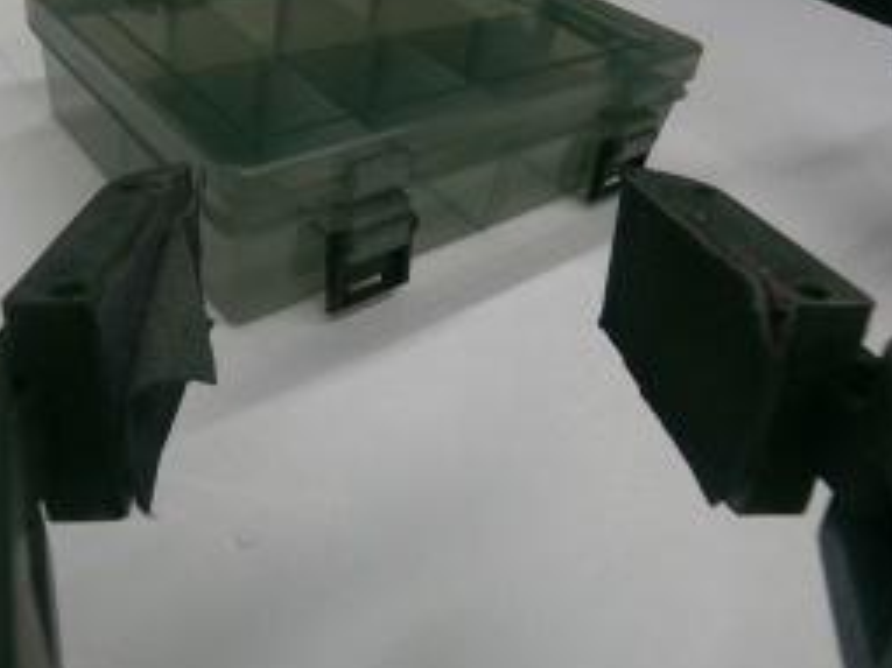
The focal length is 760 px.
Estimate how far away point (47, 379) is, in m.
0.08
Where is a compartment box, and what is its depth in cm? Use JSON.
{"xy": [397, 145], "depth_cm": 19.7}
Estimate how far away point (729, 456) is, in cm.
8.4
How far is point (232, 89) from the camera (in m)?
0.23
